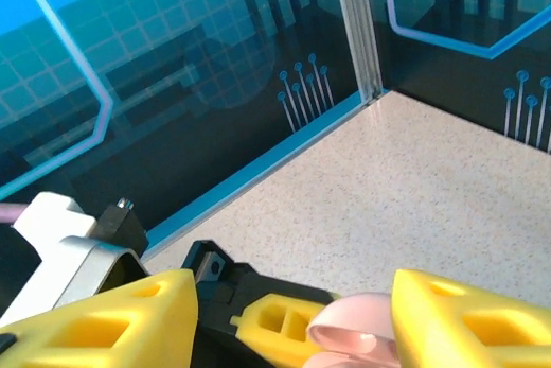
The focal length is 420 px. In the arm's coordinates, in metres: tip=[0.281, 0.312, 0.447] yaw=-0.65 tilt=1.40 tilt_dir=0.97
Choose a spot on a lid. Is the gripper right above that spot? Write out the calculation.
Lid: at (361, 320)
Going straight down, the gripper lands: below the image
Gap right in the image ≈ 0.012 m
Gap up in the image ≈ 0.014 m
Image right, in the arm's axes = (cos(yaw), sin(yaw)) = (cos(-0.65), sin(-0.65)) = (0.796, -0.605)
Image up, in the arm's axes = (-sin(yaw), cos(yaw)) = (0.605, 0.796)
Move = gap right × image right + gap up × image up = 0.012 × (0.796, -0.605) + 0.014 × (0.605, 0.796) = (0.018, 0.004) m
Target = tip + move = (0.281, 0.312) + (0.018, 0.004) = (0.299, 0.316) m
Length of the move = √(0.018² + 0.004²) = 0.018 m
Lined up (within 0.02 m)? 0.018 < 0.02, so yes
